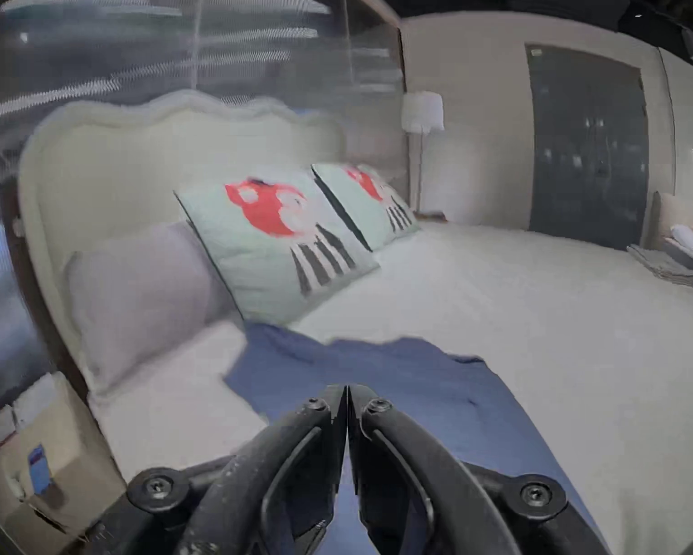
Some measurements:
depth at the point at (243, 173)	0.87 metres
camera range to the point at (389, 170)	2.21 metres
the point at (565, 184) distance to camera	1.87 metres
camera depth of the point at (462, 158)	2.36 metres
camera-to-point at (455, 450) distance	0.22 metres
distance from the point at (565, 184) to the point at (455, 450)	2.91 metres
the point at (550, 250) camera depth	0.80 metres
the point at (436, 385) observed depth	0.31 metres
